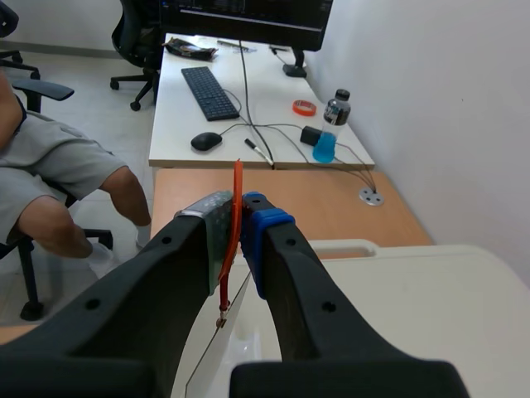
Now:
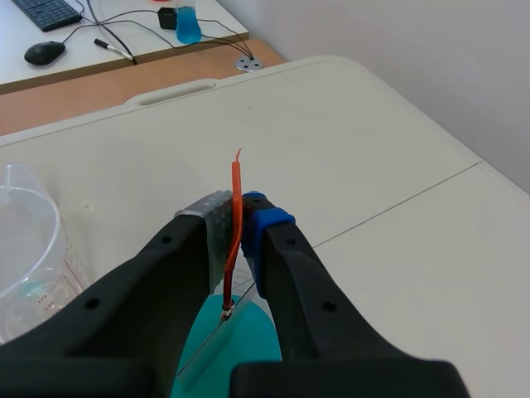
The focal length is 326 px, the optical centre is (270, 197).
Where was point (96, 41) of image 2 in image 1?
[246, 140]
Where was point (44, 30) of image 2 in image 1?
[208, 119]
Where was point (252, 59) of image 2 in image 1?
[374, 192]
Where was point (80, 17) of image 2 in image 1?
[238, 116]
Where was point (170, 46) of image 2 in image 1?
[305, 160]
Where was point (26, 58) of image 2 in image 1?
[191, 143]
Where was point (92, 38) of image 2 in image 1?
[244, 137]
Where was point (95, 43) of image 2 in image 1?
[245, 142]
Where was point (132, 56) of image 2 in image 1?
[272, 162]
